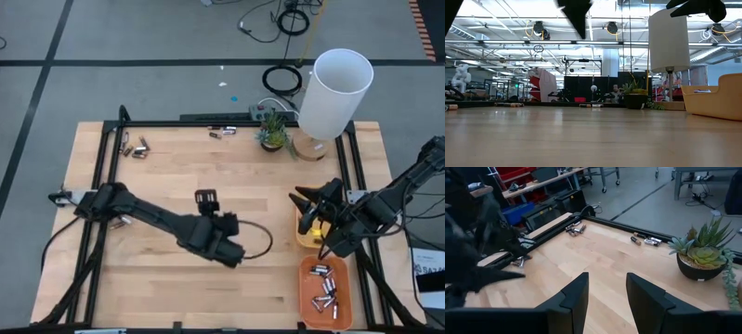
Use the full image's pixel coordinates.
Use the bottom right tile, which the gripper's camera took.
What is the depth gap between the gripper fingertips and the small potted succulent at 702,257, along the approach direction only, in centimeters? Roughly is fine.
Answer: 21
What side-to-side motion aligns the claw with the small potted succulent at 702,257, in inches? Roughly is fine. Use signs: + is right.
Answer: 9
